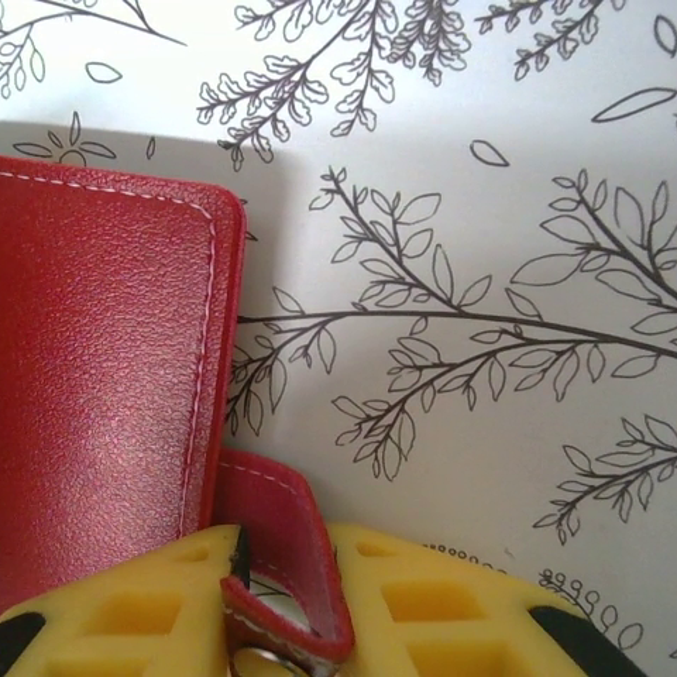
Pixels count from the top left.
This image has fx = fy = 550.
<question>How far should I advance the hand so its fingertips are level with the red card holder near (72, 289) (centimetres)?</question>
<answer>Roughly 1.3 cm</answer>
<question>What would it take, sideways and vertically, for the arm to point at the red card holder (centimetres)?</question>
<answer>Left 3.3 cm / up 4.2 cm</answer>
